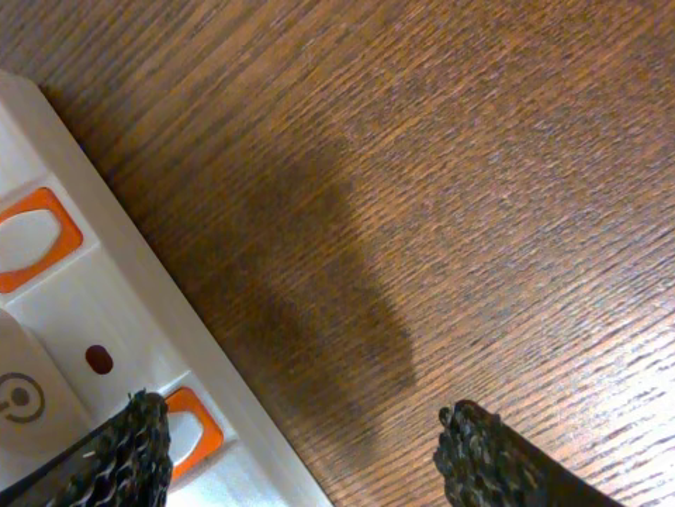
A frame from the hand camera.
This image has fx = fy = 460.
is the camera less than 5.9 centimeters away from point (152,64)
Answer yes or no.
no
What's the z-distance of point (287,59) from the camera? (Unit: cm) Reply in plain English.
From the lens, point (287,59) is about 10.9 centimeters away.
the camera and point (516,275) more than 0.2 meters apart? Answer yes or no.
no
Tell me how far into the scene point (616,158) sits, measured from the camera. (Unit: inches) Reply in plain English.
From the lens, point (616,158) is about 4.0 inches away.
